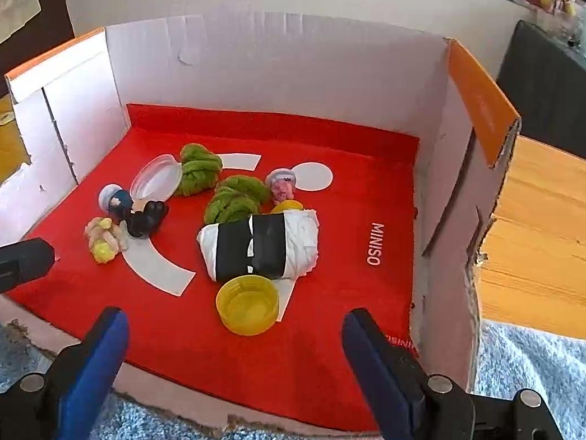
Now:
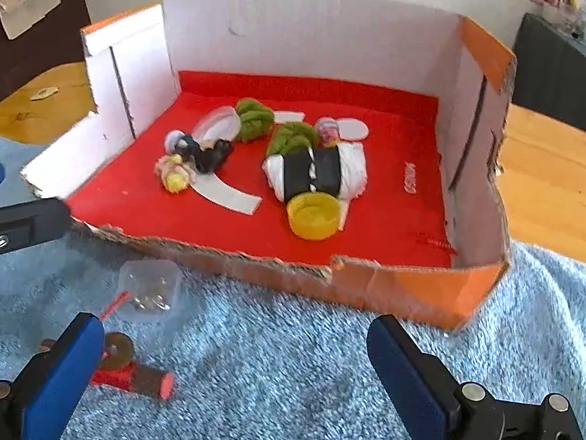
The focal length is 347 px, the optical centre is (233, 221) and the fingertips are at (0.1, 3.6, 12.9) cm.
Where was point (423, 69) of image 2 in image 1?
[402, 103]
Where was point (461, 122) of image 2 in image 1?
[443, 175]
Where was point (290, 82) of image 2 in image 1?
[248, 118]
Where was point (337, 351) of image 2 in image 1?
out of view
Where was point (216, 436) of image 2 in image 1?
out of view
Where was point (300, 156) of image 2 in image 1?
[239, 228]
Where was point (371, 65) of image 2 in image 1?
[341, 98]
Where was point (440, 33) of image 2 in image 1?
[423, 60]
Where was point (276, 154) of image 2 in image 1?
[212, 221]
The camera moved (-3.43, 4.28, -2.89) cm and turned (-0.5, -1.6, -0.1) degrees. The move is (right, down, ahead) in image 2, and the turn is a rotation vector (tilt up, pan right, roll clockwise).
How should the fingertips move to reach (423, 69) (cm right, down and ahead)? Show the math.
Match in image 1: (402, 103)
Lens distortion: too large to triangulate
Depth: about 23.9 cm
Right of the camera: about 15.9 cm
Down from the camera: about -12.7 cm
Offset = (right, down, depth) - fingertips = (15.9, -12.7, 23.9) - (0.1, 3.6, 12.9) = (15.8, -16.3, 11.0) cm
Would the fingertips close on that exact spot? no
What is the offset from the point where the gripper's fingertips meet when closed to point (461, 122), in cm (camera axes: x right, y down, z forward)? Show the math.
Match in image 1: (443, 175)
Lens distortion: too large to triangulate
Depth: about 20.3 cm
Right of the camera: about 16.4 cm
Down from the camera: about -7.1 cm
Offset = (right, down, depth) - fingertips = (16.4, -7.1, 20.3) - (0.1, 3.6, 12.9) = (16.3, -10.7, 7.4) cm
Would the fingertips close on that exact spot? no
